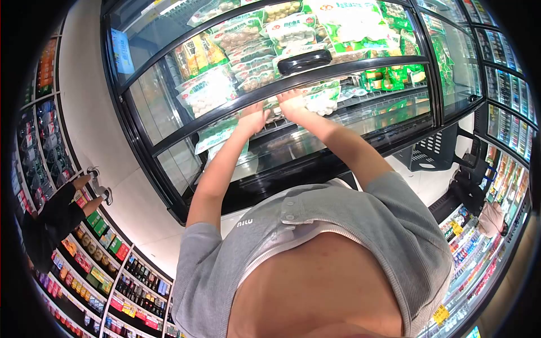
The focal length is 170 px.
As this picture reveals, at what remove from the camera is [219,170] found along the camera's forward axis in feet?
1.169

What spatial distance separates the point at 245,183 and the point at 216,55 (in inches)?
21.09

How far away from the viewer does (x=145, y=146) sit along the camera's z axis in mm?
352

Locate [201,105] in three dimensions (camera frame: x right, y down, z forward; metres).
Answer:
(-0.279, -0.261, 0.555)

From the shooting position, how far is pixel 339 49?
0.277 metres

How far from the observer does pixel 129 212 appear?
4.618 feet

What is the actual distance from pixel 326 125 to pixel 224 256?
33.5 cm

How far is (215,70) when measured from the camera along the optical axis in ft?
1.637

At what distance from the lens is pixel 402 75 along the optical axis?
577 millimetres

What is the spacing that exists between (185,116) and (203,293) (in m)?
0.623

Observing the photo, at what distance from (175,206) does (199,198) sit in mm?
177

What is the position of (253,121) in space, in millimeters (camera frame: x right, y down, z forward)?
(-68, -151, 459)

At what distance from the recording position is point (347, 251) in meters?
0.159

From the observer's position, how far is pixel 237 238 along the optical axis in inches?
8.69

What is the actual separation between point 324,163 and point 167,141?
0.395 metres

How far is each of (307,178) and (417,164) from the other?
3.232ft

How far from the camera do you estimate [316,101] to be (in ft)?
1.873

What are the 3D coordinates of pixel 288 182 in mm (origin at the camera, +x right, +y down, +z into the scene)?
(26, 17, 440)
